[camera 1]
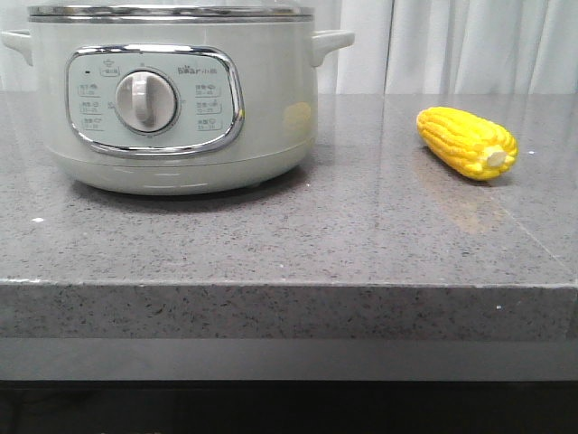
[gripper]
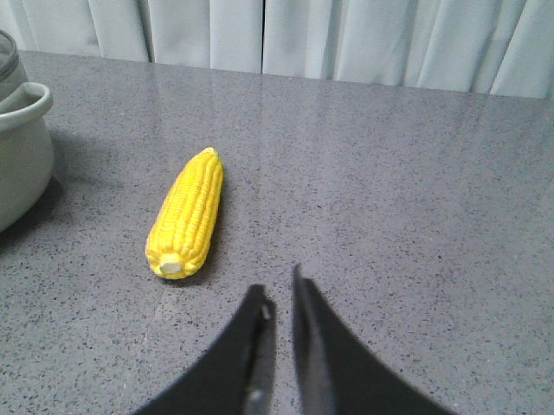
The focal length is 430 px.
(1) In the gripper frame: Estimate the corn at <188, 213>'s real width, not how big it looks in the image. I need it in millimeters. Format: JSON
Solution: {"value_mm": 49}
